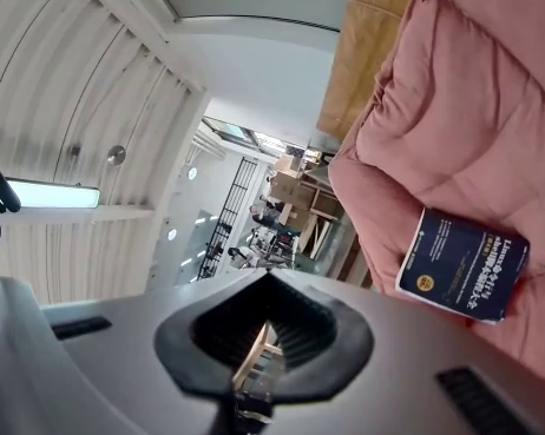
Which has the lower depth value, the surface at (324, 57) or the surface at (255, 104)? The surface at (324, 57).
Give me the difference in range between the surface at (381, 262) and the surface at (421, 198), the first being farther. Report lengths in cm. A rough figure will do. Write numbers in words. Six centimetres.
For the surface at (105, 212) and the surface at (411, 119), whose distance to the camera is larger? The surface at (105, 212).
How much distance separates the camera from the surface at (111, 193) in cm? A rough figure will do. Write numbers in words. One hundred forty-three centimetres.
